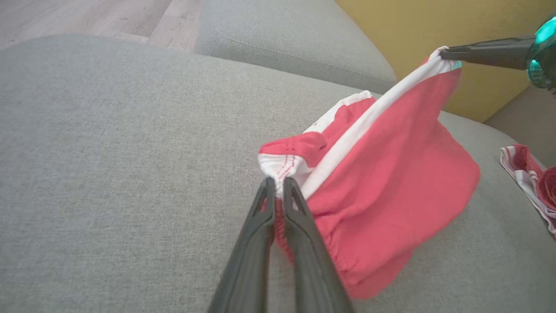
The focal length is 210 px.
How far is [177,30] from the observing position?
105.3cm

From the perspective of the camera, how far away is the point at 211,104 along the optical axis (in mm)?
232

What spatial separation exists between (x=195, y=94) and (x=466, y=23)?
658 millimetres

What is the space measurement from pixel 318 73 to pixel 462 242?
0.437 m

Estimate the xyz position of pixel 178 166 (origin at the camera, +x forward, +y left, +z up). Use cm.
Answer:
(17.4, 8.2, 0.0)

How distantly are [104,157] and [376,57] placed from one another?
69.1 cm

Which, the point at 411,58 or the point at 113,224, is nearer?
the point at 113,224

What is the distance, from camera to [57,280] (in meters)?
0.112

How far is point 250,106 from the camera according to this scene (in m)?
0.248

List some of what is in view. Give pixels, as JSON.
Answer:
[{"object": "crumpled red-and-white striped cloth", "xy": [530, 178]}]

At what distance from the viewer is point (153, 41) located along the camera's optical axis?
3.016 feet

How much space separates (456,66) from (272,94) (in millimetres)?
223

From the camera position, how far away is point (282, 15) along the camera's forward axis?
535mm

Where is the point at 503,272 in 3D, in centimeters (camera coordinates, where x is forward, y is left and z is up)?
(20.7, -23.6, -11.1)

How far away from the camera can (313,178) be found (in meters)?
0.122

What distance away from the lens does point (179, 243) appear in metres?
0.141

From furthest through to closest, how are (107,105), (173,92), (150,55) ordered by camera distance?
1. (150,55)
2. (173,92)
3. (107,105)

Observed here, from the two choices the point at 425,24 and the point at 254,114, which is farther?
the point at 425,24
